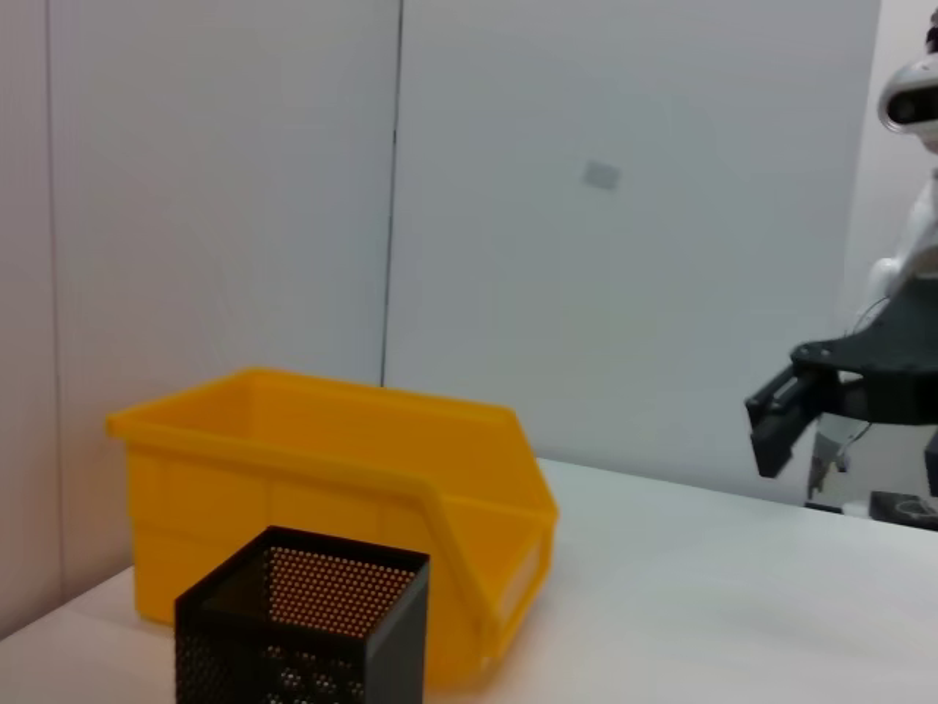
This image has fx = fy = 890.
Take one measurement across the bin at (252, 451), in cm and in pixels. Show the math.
Actual size ≈ 23.4 cm
Edges: (129, 492), (549, 560)
Size in pixels = √((549 - 129)² + (560 - 492)²) = 425 px
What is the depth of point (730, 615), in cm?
55.3
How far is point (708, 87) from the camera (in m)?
0.730
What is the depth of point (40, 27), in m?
0.453
